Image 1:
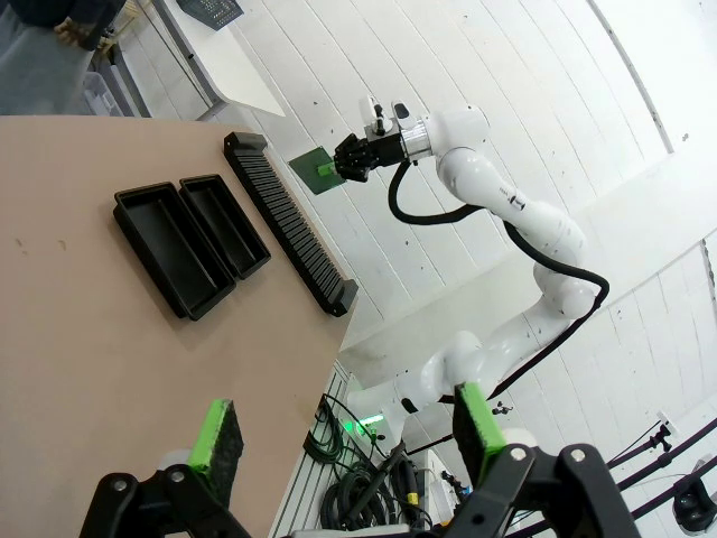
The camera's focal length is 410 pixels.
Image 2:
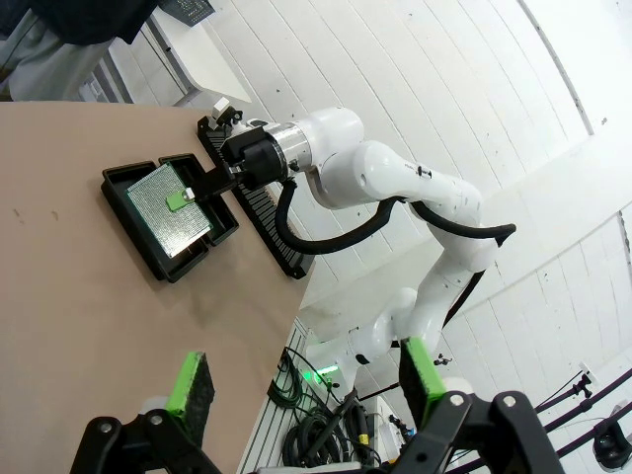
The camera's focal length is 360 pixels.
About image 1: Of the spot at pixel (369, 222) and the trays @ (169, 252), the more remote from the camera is the spot at pixel (369, 222).
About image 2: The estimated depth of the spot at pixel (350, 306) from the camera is two hundred ten centimetres.
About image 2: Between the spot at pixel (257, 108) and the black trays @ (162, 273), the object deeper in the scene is the spot at pixel (257, 108).
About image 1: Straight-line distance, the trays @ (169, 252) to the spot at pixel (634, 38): two hundred thirty-two centimetres.
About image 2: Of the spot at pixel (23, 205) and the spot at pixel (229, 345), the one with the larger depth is the spot at pixel (229, 345).
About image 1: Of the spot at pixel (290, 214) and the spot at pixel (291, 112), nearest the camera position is the spot at pixel (290, 214).
